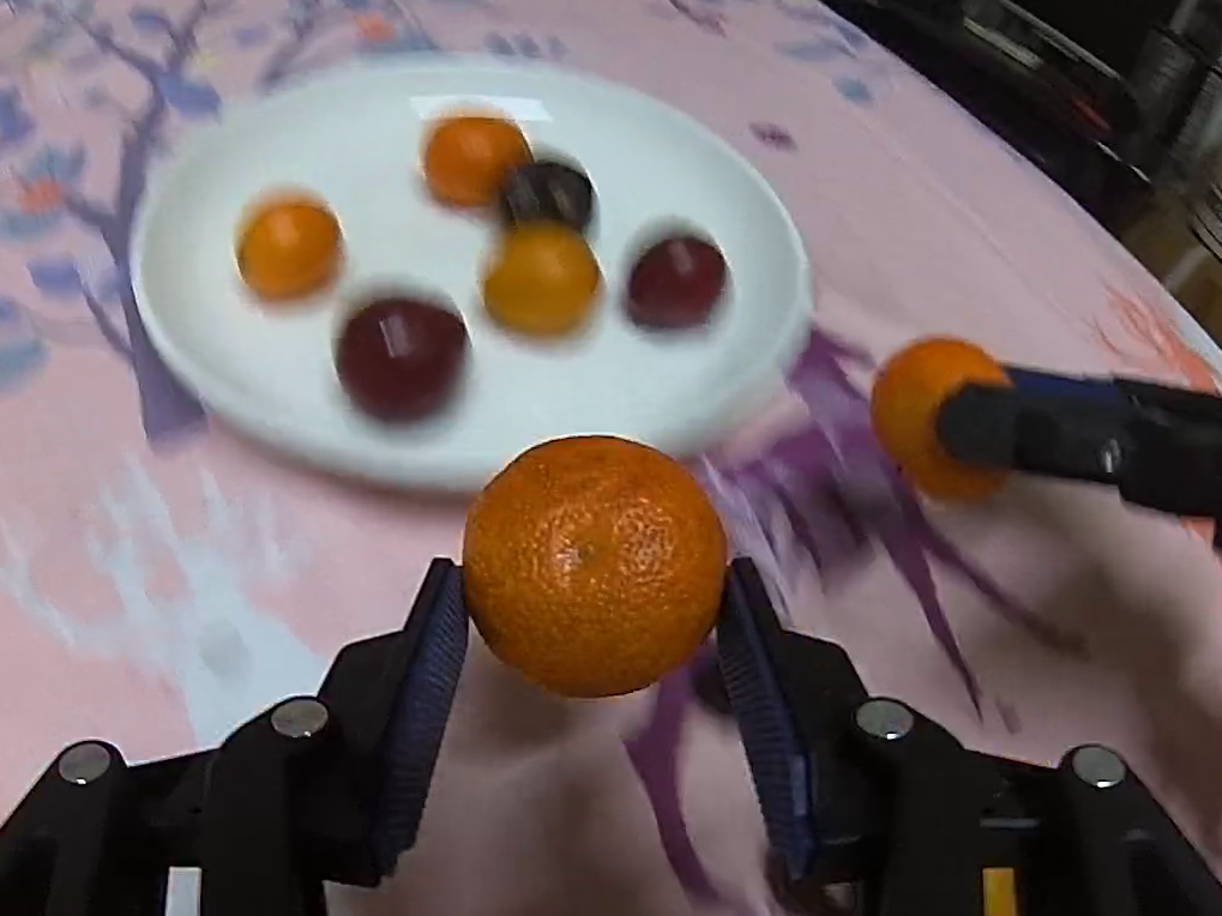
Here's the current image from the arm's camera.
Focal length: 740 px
**Question:** Express, in the camera's frame, the shift needed to bring the white oval plate @ 343,137 to the location of the dark cherry @ 403,348: left/right, up/down, forward/back.
Options: right by 0.061 m, down by 0.106 m, back by 0.109 m | left by 0.061 m, up by 0.106 m, back by 0.109 m | left by 0.061 m, down by 0.106 m, back by 0.109 m | right by 0.061 m, up by 0.106 m, back by 0.109 m
**Answer:** right by 0.061 m, down by 0.106 m, back by 0.109 m

**Question:** At a 0.02 m opening, is the dark cherry too wide for the gripper fingers?
Options: No | Yes
**Answer:** Yes

